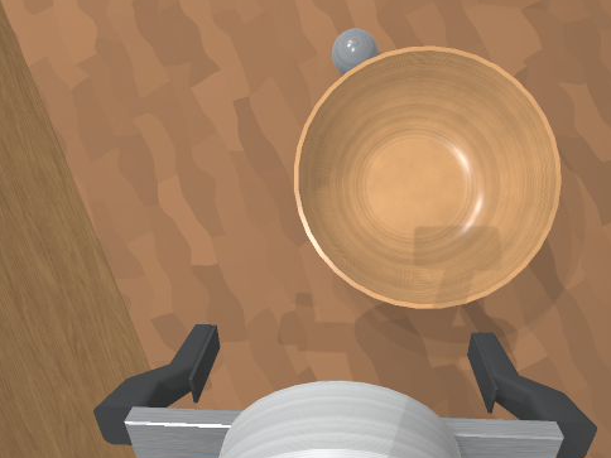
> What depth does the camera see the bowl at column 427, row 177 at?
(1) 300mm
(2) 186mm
(1)
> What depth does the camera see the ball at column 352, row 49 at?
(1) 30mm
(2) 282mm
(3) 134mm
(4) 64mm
(2)
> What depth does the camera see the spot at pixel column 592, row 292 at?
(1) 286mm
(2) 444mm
(1)
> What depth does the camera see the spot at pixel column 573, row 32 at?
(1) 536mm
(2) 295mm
(2)
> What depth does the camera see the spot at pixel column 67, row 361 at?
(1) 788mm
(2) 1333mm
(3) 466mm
(2)
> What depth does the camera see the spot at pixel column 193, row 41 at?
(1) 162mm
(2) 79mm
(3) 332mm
(3)
